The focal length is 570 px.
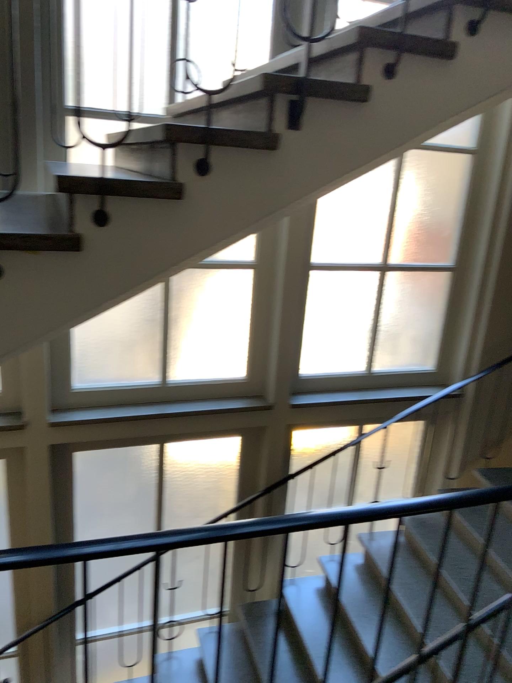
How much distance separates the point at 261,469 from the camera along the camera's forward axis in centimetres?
428

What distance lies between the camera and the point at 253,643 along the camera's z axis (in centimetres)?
405

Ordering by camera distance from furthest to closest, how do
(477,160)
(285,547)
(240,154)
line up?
(285,547) > (477,160) > (240,154)

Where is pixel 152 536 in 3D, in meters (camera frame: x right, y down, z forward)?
(-0.20, 0.40, 1.11)

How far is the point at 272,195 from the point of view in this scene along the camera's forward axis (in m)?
1.80

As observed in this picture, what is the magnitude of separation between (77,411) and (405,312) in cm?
253

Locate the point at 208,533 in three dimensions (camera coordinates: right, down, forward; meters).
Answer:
(-0.09, 0.40, 1.13)

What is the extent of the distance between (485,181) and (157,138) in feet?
9.79

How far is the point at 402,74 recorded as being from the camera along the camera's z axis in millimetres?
1793

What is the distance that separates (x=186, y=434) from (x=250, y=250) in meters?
1.36

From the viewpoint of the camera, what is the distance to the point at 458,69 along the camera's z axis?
6.04 ft

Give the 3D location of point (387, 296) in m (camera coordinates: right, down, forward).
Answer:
(1.00, -0.29, 4.31)

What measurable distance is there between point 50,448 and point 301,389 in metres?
1.80

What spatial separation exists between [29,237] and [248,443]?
2.89 meters

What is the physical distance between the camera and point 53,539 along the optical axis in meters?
3.99

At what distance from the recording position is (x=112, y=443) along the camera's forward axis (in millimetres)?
3799

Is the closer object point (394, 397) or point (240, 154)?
point (240, 154)

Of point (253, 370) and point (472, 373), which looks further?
point (472, 373)

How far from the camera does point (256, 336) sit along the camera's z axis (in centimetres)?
409

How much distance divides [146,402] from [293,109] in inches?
105

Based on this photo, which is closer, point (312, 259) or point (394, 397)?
point (312, 259)

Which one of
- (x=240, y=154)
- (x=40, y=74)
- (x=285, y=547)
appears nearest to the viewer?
(x=240, y=154)

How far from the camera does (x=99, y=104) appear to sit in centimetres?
331
